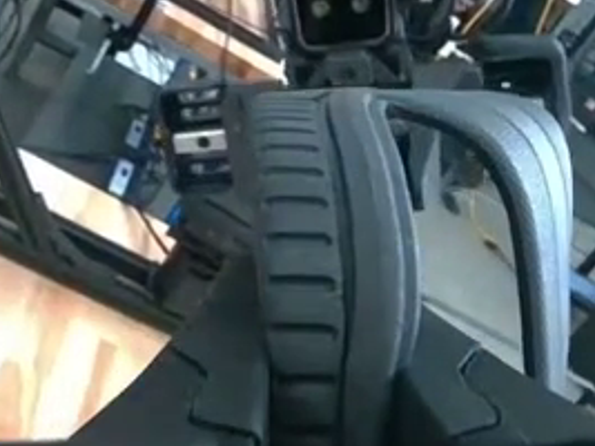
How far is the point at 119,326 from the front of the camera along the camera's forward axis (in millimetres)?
666

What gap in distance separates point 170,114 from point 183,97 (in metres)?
0.011

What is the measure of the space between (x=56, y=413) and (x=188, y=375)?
0.525 meters

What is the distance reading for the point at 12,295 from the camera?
24.22 inches

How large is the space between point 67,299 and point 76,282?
0.020 meters

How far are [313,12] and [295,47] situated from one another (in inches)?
0.78

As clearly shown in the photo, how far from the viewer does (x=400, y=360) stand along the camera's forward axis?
76 millimetres

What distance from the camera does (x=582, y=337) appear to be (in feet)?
11.887

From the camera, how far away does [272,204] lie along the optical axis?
0.086m

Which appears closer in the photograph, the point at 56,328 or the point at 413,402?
the point at 413,402

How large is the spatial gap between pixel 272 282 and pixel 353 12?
0.860 ft

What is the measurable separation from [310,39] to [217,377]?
0.914ft

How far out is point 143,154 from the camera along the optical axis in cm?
220.5

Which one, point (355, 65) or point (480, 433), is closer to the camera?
point (480, 433)

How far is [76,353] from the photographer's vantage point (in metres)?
0.607

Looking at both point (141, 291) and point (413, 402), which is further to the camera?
point (141, 291)

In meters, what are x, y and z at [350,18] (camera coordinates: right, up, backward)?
(0.024, 0.092, -0.323)

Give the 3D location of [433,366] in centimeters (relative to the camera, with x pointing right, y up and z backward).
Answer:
(1.3, -1.4, -7.4)

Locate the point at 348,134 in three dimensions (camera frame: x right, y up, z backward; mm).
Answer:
(6, 11, -91)

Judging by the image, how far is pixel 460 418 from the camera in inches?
2.56

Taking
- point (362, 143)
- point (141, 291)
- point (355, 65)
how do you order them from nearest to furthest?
point (362, 143)
point (355, 65)
point (141, 291)

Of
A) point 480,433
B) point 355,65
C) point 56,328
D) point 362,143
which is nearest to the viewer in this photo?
point 480,433

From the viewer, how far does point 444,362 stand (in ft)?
0.246
